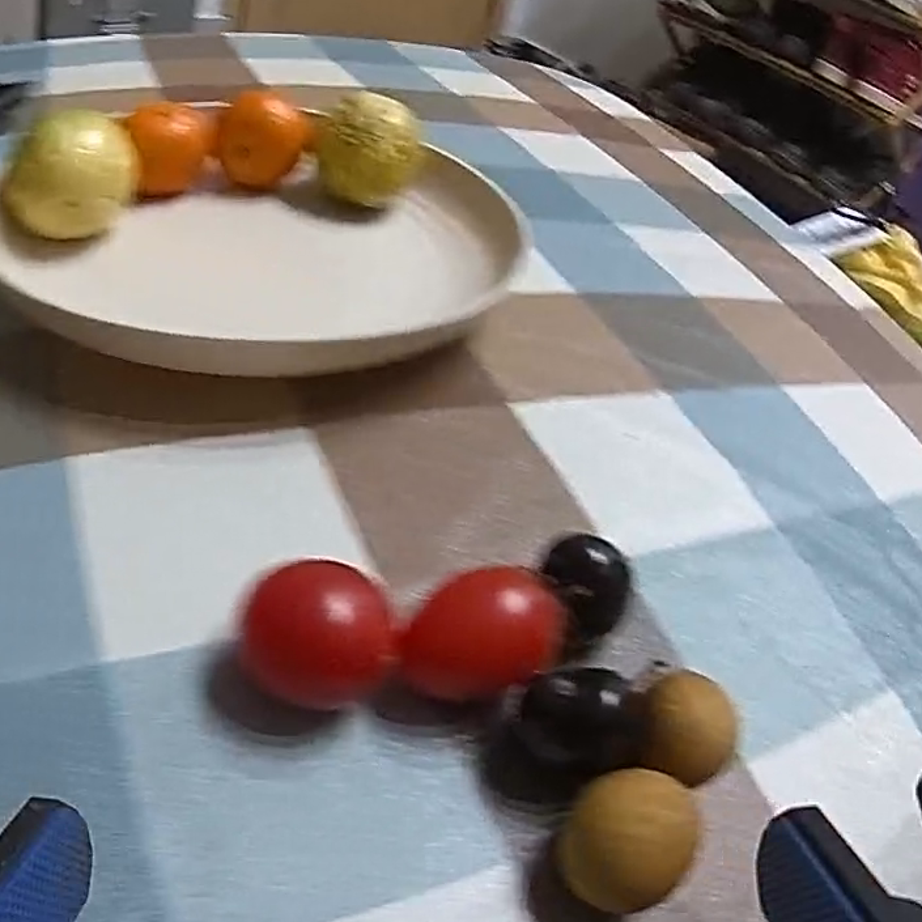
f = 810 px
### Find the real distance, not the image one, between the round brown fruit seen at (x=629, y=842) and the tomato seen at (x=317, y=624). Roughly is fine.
about 69 mm

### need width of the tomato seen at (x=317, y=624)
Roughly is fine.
about 29 mm

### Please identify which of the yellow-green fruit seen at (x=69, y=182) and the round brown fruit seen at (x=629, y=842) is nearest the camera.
the round brown fruit

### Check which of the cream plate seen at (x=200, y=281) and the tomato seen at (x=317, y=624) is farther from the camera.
the cream plate

